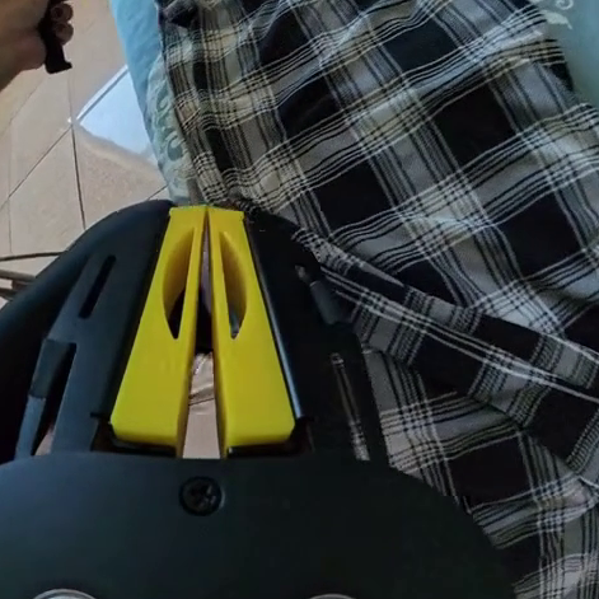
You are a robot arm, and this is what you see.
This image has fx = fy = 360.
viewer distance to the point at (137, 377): 2.6 in
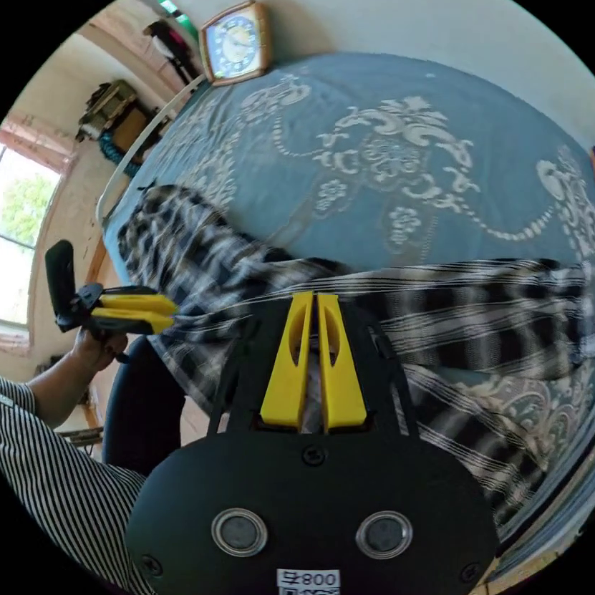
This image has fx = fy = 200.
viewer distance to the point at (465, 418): 6.6 in
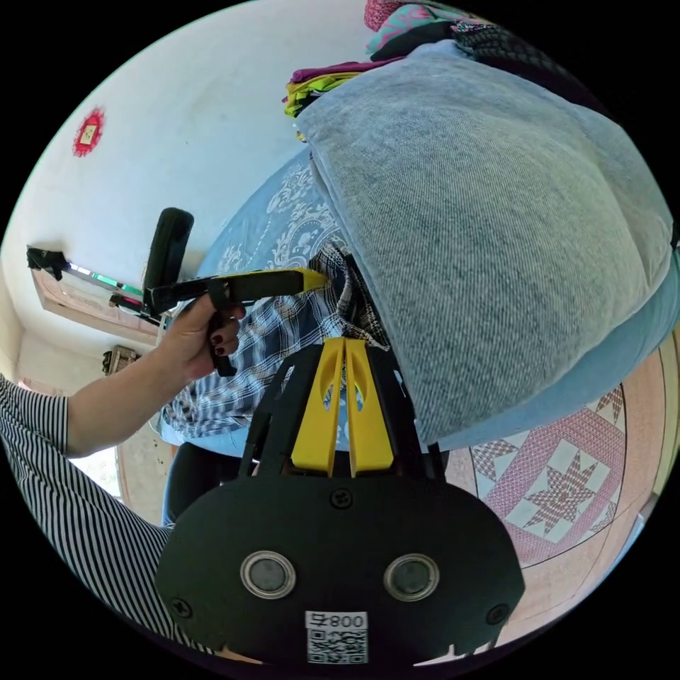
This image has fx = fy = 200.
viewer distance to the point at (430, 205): 2.7 in
